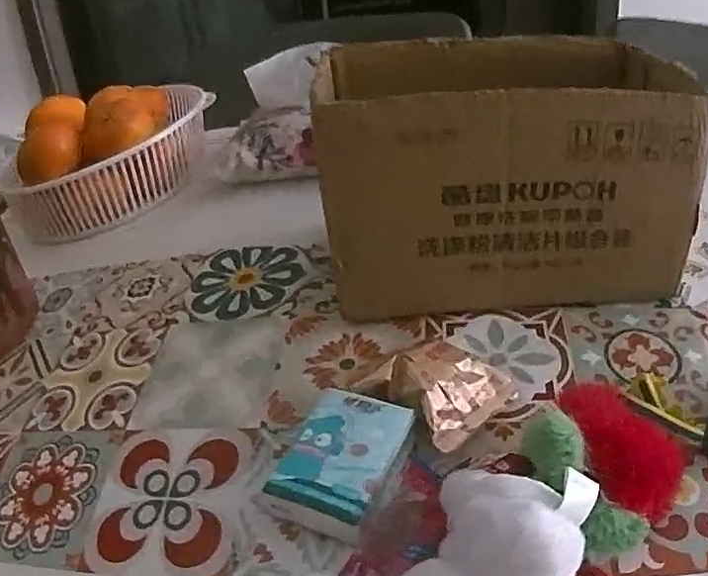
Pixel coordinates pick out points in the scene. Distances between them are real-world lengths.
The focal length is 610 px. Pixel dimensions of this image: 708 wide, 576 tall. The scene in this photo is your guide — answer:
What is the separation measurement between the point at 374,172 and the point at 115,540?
247mm

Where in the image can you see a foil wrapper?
(460,389)

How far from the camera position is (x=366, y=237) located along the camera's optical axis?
361 mm

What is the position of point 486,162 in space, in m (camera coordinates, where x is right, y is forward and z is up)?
(0.072, 0.331, 0.072)

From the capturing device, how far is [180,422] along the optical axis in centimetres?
36.1

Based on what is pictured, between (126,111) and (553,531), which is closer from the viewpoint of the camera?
(553,531)

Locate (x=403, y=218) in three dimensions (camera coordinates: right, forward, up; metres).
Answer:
(0.028, 0.353, 0.041)

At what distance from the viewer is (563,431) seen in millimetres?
235

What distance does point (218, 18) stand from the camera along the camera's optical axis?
157.1cm

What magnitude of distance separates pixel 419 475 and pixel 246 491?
0.311ft

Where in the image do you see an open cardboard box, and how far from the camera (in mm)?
(509, 181), 337 mm

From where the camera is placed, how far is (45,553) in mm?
295

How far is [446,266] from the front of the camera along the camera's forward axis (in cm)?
37.3

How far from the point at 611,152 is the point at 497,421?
0.168m

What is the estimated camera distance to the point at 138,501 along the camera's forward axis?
1.038 ft

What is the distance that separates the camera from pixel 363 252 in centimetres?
36.8

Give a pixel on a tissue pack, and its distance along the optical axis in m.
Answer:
(341, 473), 0.278 m

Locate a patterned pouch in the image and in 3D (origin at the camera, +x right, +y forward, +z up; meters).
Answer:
[267, 146], at (-0.086, 0.581, 0.139)

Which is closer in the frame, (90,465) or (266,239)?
(90,465)

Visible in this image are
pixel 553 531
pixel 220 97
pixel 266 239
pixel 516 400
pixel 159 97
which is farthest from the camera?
pixel 220 97

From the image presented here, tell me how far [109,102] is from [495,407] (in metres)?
0.484
